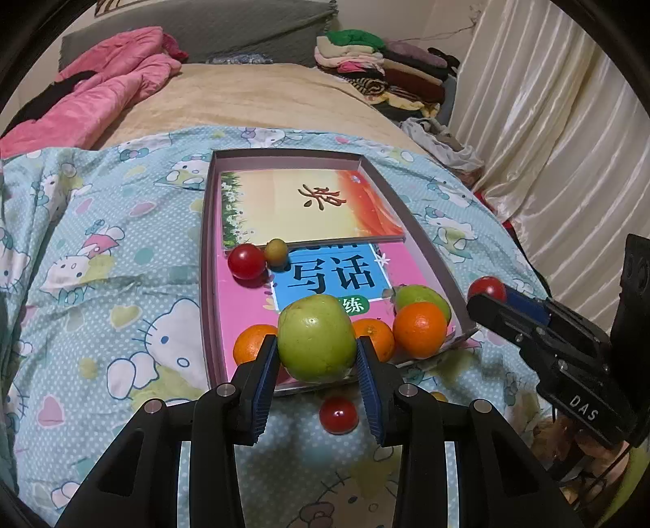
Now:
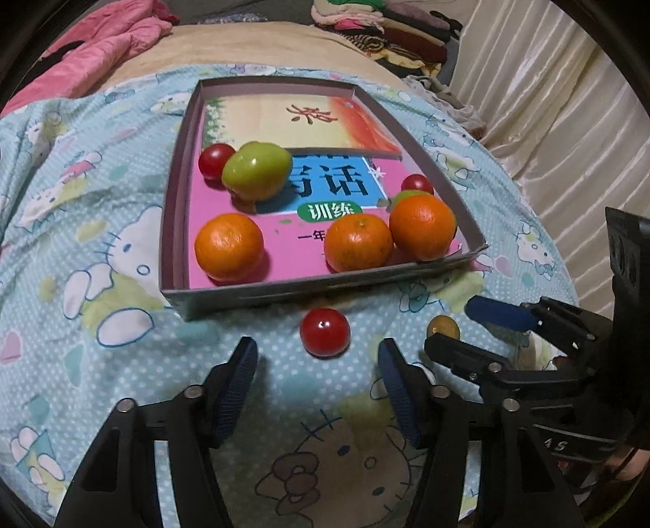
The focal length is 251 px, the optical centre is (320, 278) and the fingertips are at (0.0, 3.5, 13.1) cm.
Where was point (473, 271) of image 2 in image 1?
[464, 349]
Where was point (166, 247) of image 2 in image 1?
[207, 347]
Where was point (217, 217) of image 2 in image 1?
[250, 327]
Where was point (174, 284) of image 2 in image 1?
[216, 379]
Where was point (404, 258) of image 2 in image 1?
[403, 353]
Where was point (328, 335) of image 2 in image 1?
[341, 420]
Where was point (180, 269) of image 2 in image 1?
[218, 364]
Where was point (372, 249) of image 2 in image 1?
[378, 354]
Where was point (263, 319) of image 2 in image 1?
[288, 405]
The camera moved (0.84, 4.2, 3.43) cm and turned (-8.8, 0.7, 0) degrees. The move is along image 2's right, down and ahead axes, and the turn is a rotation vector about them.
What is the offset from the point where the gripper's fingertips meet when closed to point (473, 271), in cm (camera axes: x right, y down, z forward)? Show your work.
Match in image 1: (464, 349)
Lens distortion: too large to triangulate
Estimated depth: about 18.3 cm
Right of the camera: about 12.9 cm
Down from the camera: about -0.5 cm
Offset = (right, down, depth) - fingertips = (12.9, -0.5, 18.3) - (0.0, 3.5, 13.1) = (12.9, -4.0, 5.2) cm
Between the fingers? no
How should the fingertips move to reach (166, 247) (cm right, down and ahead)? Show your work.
Match in image 1: (207, 347)
Lens distortion: too large to triangulate
Estimated depth: about 11.4 cm
Right of the camera: about -8.1 cm
Down from the camera: about -1.6 cm
Offset = (right, down, depth) - fingertips = (-8.1, -1.6, 11.4) - (0.0, 3.5, 13.1) = (-8.1, -5.1, -1.7) cm
Between the fingers? no
